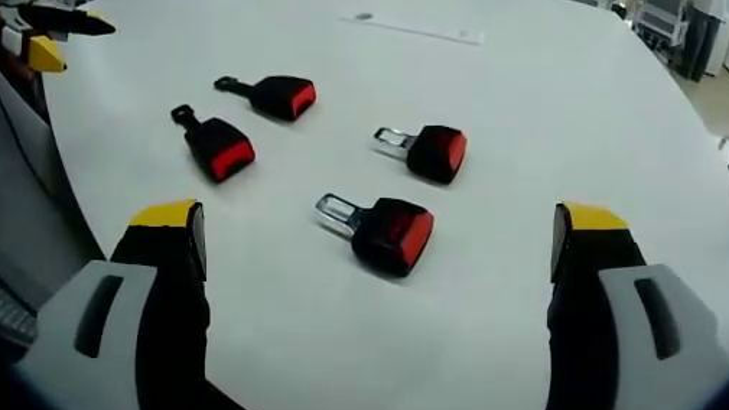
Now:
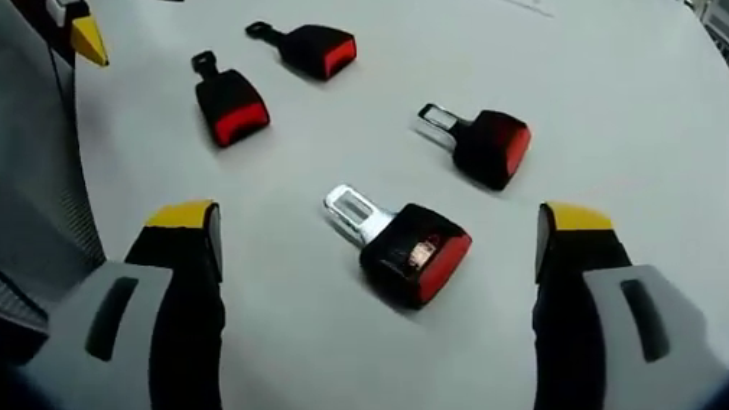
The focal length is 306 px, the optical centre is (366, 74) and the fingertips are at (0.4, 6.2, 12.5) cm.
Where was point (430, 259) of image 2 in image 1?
[406, 232]
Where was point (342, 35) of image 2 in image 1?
[303, 82]
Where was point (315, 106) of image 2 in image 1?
[288, 142]
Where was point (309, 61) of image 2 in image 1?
[278, 106]
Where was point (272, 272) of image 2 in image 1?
[281, 270]
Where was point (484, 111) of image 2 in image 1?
[426, 127]
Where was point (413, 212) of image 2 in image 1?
[385, 203]
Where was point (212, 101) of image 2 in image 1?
[203, 145]
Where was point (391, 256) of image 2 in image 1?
[376, 238]
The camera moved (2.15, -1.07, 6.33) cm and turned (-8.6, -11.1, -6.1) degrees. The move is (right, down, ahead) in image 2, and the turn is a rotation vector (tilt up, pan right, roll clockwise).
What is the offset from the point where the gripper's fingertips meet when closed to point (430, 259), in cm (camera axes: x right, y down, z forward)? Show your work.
In image 1: (406, 232)
Lens distortion: too large to triangulate
Depth by eye ≈ 13.4 cm
Right of the camera ≈ 3.3 cm
Down from the camera ≈ 9.5 cm
Offset = (right, down, depth) − fingertips = (3.3, 9.5, 13.4) − (0.4, 6.2, 12.5) = (2.9, 3.3, 0.9) cm
Would closing now pinch that exact spot? no
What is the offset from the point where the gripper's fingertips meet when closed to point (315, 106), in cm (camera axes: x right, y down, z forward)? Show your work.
In image 1: (288, 142)
Lens distortion: too large to triangulate
Depth by eye ≈ 27.4 cm
Right of the camera = (x − centre x) × depth / focal length = (315 − 366) × 27.4 / 306 = -4.6 cm
Down from the camera = (y − centre y) × depth / focal length = (106 − 74) × 27.4 / 306 = 2.9 cm
Offset = (right, down, depth) − fingertips = (-4.6, 2.9, 27.4) − (0.4, 6.2, 12.5) = (-5.0, -3.3, 14.9) cm
Would closing now pinch that exact spot? no
